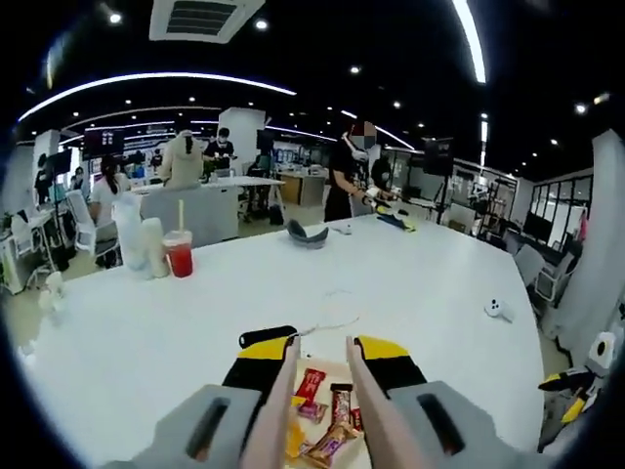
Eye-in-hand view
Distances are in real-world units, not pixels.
**Distance between the spot at pixel <409, 217> and the spot at pixel <463, 171> please**
That's roughly 17.1 ft.

**Distance between the spot at pixel <339, 230> and the spot at pixel <300, 362> please**
That's roughly 2.6 ft.

**Distance between the spot at pixel <229, 253> and the spot at pixel <293, 138> please**
That's roughly 18.6 ft.

**Range to the spot at pixel <229, 253>?**
Its depth is about 2.2 ft.

**Estimate the distance from the camera to the spot at pixel <339, 230>.**
It's 3.5 ft away.

**Estimate how far from the lens the spot at pixel <409, 217> is.**
It's about 5.4 ft away.

**does the spot at pixel <293, 138> sit closer to the lens than the spot at pixel <257, 224> does**
No

